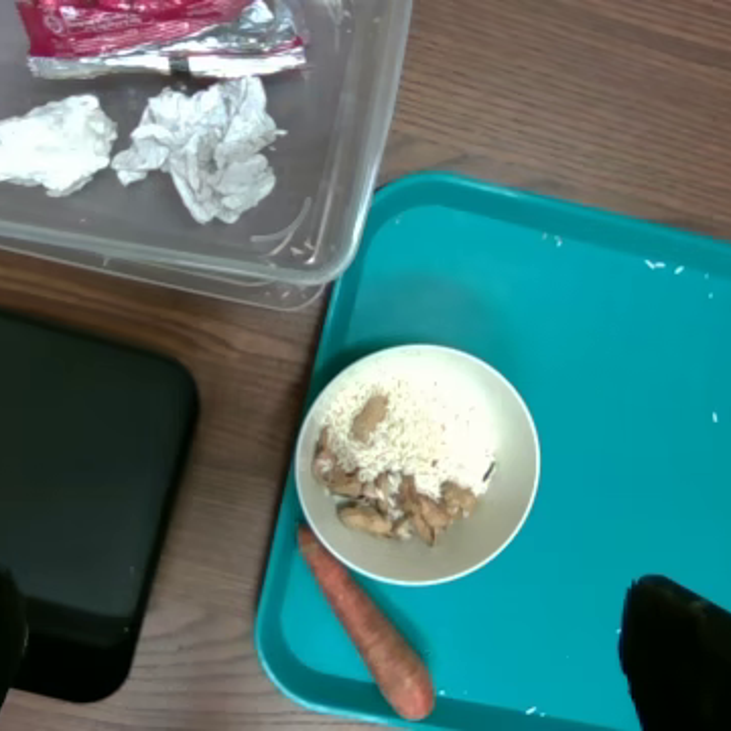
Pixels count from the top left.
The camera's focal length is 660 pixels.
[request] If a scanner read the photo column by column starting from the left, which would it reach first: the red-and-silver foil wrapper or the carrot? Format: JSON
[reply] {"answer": "the red-and-silver foil wrapper"}
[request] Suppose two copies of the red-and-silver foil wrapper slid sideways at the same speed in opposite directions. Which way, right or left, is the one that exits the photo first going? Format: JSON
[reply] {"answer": "left"}
